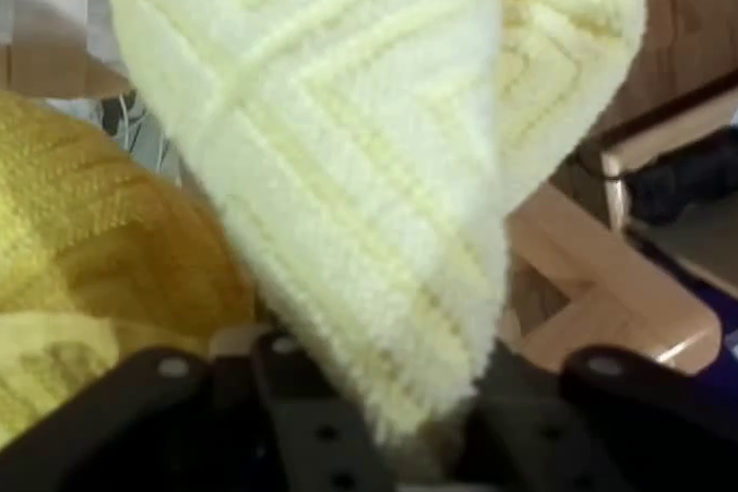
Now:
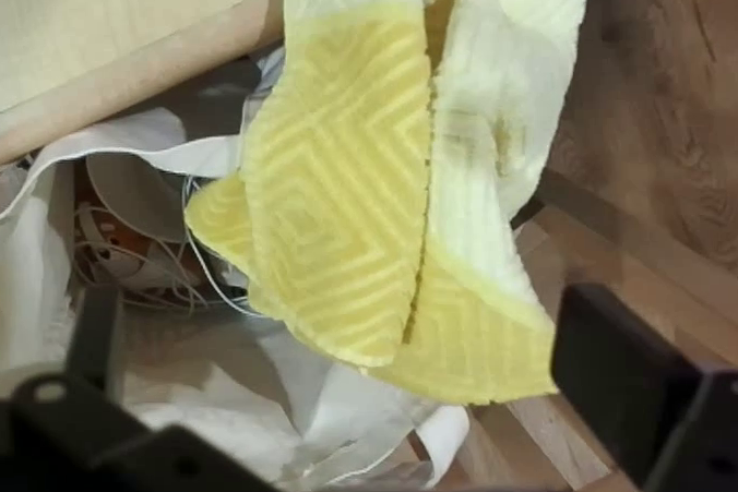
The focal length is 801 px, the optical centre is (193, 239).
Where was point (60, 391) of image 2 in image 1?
on the gripper
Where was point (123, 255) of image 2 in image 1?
out of view
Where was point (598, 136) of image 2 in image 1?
hidden
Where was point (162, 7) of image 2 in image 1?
out of view
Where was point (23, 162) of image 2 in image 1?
out of view
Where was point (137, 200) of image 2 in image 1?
out of view
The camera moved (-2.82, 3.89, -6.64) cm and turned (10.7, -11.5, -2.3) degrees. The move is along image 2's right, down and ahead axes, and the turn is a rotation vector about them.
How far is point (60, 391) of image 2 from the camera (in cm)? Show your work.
In image 1: it moves with the camera, so can't triangulate
Depth ≈ 11.6 cm
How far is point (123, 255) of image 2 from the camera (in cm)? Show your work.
In image 1: out of view, so can't triangulate
Depth ≈ 67.5 cm
